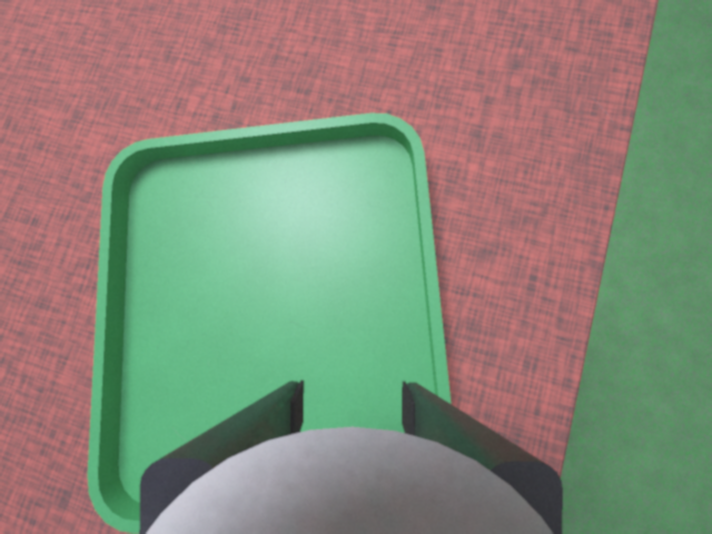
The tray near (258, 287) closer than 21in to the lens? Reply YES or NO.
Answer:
YES.
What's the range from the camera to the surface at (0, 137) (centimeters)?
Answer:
Approx. 27.7cm.
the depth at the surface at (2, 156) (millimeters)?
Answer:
Approx. 274mm.
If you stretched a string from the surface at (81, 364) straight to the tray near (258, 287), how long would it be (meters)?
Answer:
Approx. 0.133m.
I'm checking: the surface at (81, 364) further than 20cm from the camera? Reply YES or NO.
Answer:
YES.
